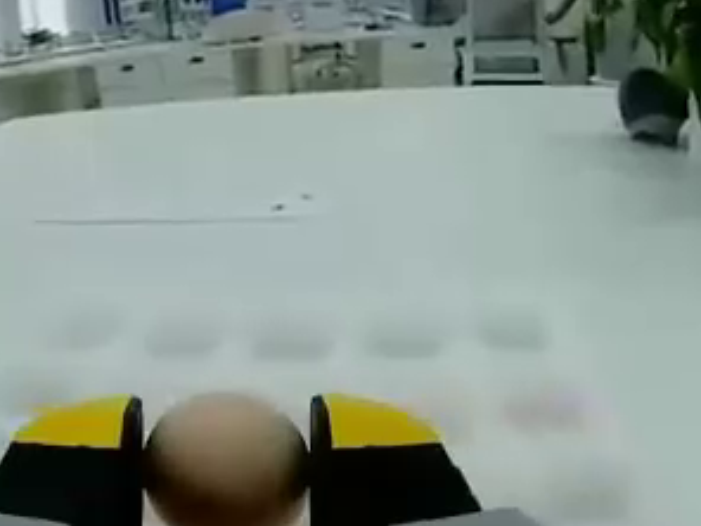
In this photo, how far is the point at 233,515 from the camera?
3.67 inches

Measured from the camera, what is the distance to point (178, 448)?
0.097 metres

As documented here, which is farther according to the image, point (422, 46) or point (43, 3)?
point (43, 3)

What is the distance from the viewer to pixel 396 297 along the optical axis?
0.319 meters

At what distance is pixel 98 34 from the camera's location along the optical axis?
15.695 feet

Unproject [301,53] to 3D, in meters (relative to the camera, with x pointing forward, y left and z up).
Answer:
(2.612, 0.244, 1.164)

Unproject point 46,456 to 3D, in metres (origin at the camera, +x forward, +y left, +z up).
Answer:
(0.073, 0.050, -0.037)

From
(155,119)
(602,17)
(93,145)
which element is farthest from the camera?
(155,119)

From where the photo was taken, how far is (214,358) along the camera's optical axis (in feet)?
0.870

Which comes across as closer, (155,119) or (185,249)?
(185,249)

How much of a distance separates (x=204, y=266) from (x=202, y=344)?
0.308 feet

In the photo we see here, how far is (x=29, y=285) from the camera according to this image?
319 mm

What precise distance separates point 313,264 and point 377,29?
2.655m

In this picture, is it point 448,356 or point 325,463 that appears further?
point 448,356

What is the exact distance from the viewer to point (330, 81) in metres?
2.661

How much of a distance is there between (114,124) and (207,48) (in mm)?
1827

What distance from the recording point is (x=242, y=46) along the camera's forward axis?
8.060 ft

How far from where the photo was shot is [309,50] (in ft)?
8.553

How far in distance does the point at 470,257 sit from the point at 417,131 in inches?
13.72

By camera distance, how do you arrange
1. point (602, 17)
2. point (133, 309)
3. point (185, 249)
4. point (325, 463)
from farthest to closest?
1. point (602, 17)
2. point (185, 249)
3. point (133, 309)
4. point (325, 463)

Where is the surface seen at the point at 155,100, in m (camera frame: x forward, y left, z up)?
(2.440, 1.041, 0.868)

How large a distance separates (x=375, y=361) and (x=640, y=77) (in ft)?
2.045

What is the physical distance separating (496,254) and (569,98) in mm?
642
